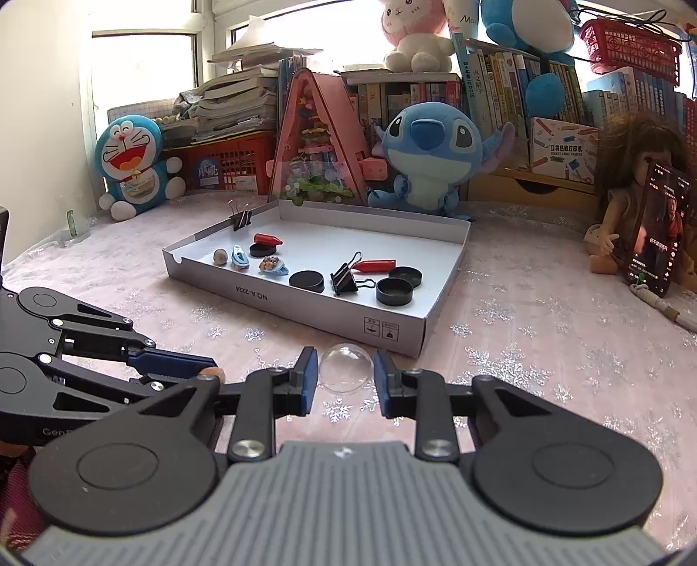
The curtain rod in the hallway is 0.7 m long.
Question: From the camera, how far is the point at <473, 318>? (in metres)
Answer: 0.262 m

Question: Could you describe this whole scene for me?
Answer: A table with a pale pink, snowflake-patterned cover holds a shallow open box of small items such as clips and round black pieces. Behind it are plush toys, stacks of papers and rows of books in front of bright windows. Black gripper jaws reach in from the bottom of the view, and another black gripper is at the left.

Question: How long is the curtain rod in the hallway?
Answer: 0.7 m

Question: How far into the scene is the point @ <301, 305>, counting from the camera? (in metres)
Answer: 0.252 m

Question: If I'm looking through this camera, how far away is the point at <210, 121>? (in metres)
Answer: 0.611 m

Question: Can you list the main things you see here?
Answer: There are plush toys, books, red baskets, a doll, a phone, a shallow open box with small items in it, a clear ball, and black gripper parts.

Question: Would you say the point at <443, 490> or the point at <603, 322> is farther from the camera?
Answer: the point at <603, 322>

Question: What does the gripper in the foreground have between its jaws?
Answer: It has a clear, round, glass-like ball between its jaws.

